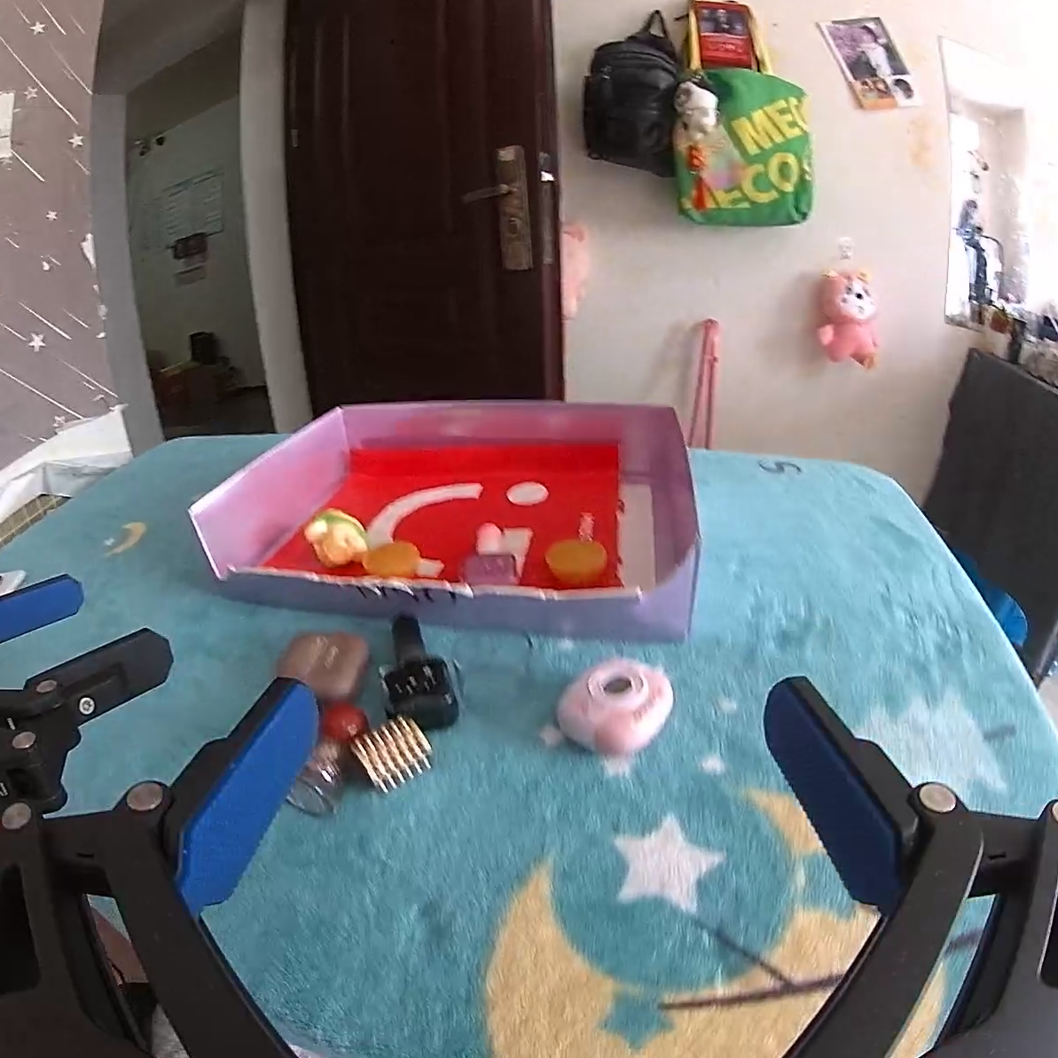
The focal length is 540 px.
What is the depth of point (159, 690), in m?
0.257
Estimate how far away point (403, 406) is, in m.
0.477
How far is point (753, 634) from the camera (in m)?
0.290
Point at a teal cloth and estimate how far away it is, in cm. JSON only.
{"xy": [367, 928], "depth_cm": 15.3}
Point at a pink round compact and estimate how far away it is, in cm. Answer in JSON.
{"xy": [614, 709], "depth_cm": 22.2}
